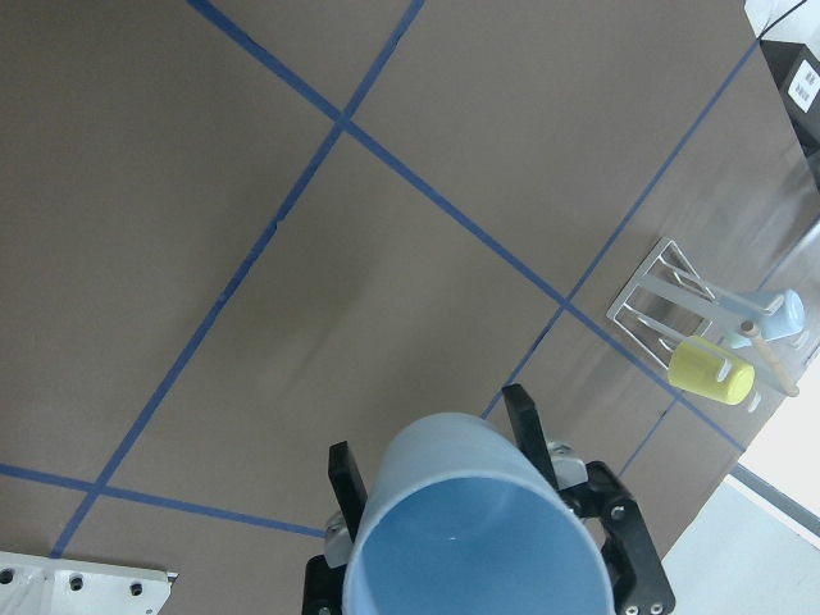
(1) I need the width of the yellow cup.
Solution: around 7.0 cm
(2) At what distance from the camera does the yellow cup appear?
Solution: around 76.9 cm
